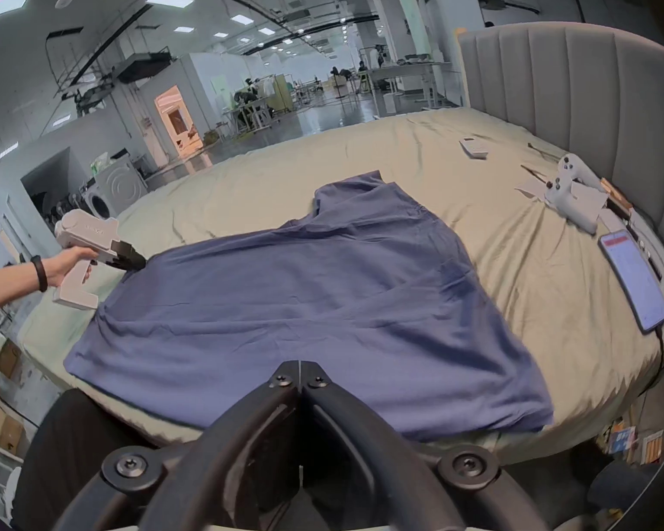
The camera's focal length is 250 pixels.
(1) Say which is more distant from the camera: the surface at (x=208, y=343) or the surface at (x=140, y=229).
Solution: the surface at (x=140, y=229)
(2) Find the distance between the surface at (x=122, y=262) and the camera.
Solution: 39.7 cm
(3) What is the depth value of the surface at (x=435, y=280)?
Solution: 25.6 cm
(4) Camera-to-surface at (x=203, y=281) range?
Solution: 36.2 cm
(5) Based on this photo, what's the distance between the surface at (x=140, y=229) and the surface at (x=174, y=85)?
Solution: 791.1 cm
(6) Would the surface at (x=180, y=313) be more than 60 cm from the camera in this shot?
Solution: no
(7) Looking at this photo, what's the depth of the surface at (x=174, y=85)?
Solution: 500.1 cm
